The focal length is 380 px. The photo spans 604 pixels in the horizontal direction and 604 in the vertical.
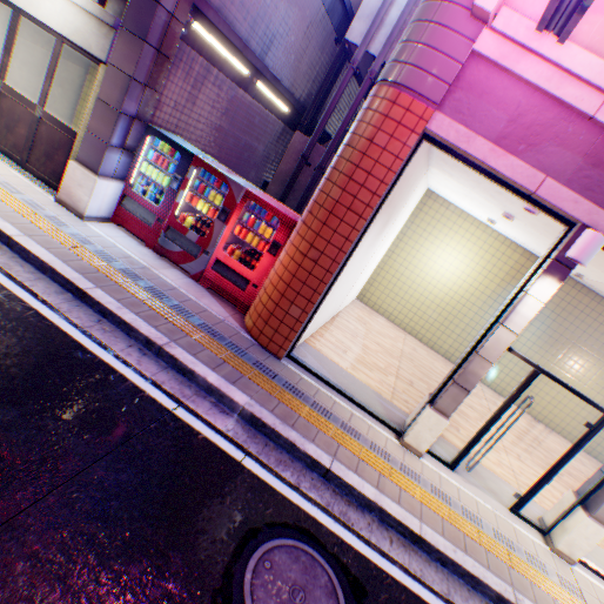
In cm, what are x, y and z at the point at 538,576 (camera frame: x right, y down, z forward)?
(331, 384, 486)

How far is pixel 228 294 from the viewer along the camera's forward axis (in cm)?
737

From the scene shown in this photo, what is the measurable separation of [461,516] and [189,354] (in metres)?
4.55

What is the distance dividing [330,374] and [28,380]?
4.59 metres

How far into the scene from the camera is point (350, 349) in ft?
28.9

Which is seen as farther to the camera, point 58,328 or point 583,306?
point 583,306

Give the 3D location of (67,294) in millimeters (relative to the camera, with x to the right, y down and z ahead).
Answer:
(-3241, -86, 5500)

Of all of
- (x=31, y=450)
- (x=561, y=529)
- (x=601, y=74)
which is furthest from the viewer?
(x=561, y=529)

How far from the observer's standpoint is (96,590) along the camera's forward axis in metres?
2.68

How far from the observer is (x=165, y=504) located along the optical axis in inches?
137

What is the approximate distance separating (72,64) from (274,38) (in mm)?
5075

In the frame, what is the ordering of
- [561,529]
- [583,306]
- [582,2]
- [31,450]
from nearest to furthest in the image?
[31,450] → [582,2] → [561,529] → [583,306]

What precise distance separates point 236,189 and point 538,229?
20.5 ft

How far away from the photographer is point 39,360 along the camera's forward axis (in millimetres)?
4255

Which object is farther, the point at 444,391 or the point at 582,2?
the point at 444,391

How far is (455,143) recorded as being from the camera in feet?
17.1

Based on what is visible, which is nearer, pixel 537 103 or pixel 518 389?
pixel 537 103

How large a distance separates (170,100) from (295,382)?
5.98m

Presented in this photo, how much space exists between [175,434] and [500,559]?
4.60m

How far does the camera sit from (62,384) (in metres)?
4.12

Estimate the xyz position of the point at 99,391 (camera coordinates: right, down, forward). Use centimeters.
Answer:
(-221, 100, 427)

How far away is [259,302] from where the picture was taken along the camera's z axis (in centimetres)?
679

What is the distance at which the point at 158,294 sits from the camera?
6.39 metres
